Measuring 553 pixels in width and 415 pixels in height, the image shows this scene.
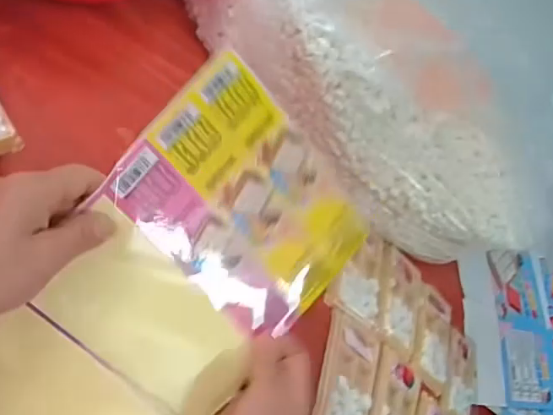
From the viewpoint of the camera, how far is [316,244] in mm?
378

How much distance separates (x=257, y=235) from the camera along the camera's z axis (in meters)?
0.354

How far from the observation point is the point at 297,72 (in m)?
0.532

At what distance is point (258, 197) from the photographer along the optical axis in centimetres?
35.2

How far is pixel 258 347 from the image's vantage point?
360mm

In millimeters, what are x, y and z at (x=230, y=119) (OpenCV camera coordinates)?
(-27, -56, 331)

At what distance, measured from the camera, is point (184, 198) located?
32.2cm

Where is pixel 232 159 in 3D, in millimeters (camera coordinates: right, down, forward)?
(-28, -31, 339)

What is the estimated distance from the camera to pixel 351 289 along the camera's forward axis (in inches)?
22.88

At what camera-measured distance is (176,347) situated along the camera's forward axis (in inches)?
12.83

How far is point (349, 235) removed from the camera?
392 mm
